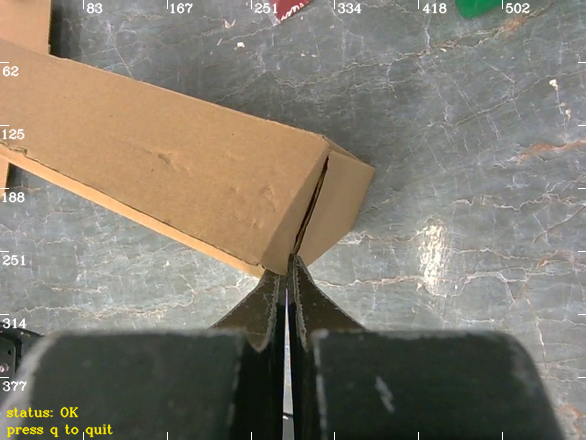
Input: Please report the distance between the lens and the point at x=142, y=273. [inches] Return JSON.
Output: {"answer_in": 15.4}
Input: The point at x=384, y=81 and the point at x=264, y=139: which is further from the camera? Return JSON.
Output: {"answer": "point at x=384, y=81"}
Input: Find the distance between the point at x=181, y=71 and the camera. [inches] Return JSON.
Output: {"answer_in": 14.3}
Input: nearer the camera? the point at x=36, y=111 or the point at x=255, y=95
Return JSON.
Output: {"answer": "point at x=36, y=111"}
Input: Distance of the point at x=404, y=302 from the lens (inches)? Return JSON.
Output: {"answer_in": 12.3}
